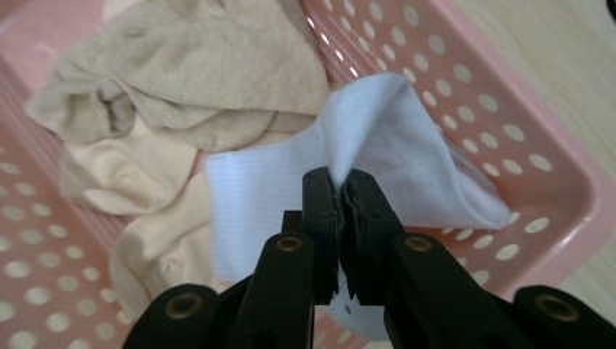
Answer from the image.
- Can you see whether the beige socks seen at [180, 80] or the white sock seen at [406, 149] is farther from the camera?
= beige socks
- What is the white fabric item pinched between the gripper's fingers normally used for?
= Covering and warming a foot
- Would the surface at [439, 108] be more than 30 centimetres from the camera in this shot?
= Nope.
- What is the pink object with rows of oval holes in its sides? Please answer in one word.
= Basket
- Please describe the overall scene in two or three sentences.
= A black two-fingered gripper is pinching a white sock above a pink plastic basket with perforated sides. Several beige and cream socks lie in the basket beside it. A pale, light-coloured surface is visible outside the basket.
